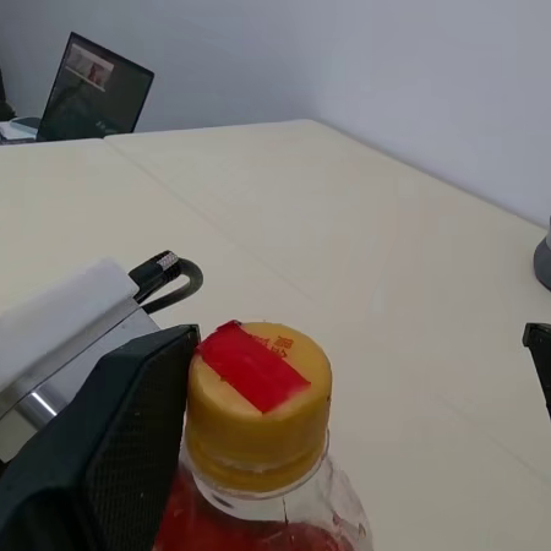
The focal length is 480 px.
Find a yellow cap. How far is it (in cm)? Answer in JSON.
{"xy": [249, 449], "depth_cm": 8.8}
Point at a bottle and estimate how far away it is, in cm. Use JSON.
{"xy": [265, 513], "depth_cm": 9.8}
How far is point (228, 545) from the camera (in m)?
0.099
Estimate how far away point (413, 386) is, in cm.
34.6
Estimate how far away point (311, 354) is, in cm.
9.6
